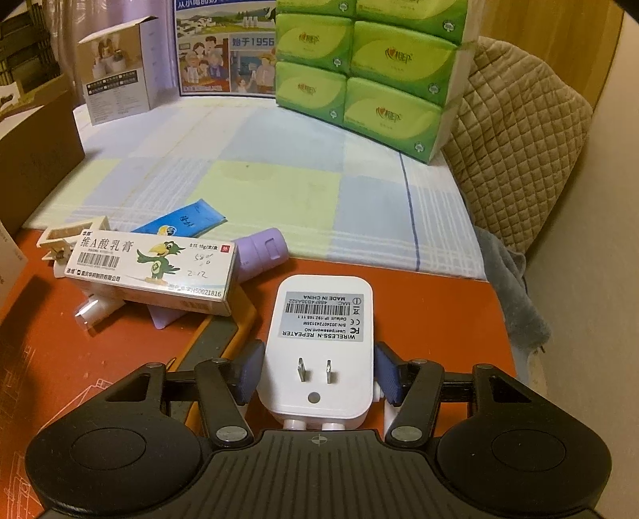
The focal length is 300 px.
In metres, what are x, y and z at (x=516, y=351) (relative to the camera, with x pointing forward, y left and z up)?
(0.536, -0.427, -0.168)

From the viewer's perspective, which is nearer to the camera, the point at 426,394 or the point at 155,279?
the point at 426,394

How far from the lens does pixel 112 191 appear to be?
0.28m

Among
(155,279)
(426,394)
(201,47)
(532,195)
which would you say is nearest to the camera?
(426,394)

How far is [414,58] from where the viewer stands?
0.26 metres

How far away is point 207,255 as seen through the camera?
172 mm

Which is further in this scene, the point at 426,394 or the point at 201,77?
the point at 201,77

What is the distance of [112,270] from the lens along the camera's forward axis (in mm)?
159

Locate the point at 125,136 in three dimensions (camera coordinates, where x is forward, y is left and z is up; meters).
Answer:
(0.366, 0.314, 0.223)

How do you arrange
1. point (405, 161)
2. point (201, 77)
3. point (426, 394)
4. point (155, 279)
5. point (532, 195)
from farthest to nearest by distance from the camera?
point (532, 195)
point (201, 77)
point (405, 161)
point (155, 279)
point (426, 394)

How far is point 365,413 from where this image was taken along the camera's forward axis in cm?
12.0

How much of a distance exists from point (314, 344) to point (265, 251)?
9.6cm

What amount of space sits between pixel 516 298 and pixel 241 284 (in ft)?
1.69

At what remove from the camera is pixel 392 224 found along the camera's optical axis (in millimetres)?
276

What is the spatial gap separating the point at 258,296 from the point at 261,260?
0.086ft

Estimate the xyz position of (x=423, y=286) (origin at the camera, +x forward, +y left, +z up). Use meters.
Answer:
(0.235, -0.084, -0.009)

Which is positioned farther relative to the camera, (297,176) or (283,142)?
(283,142)

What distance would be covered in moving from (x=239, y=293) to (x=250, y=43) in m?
0.45

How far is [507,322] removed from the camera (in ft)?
1.69

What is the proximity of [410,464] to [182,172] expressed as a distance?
1.149ft

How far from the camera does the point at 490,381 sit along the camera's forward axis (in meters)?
0.08

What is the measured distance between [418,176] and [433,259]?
5.40 inches

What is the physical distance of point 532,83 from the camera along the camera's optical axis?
0.39m
